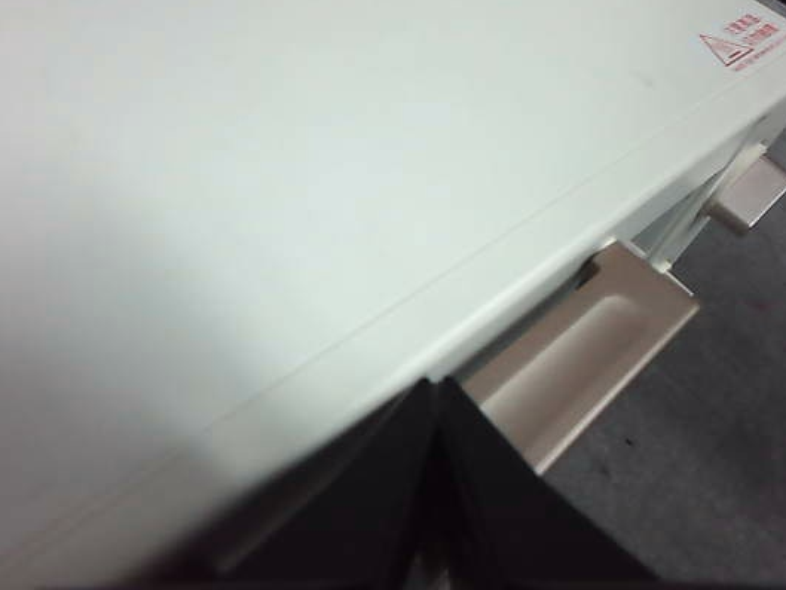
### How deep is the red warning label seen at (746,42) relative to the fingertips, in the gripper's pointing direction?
5.4 inches

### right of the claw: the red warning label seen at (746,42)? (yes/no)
yes

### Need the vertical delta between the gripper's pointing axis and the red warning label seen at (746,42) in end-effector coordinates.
2.0 inches up

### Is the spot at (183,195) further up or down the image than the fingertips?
up

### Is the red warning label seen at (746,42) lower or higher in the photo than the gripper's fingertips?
higher

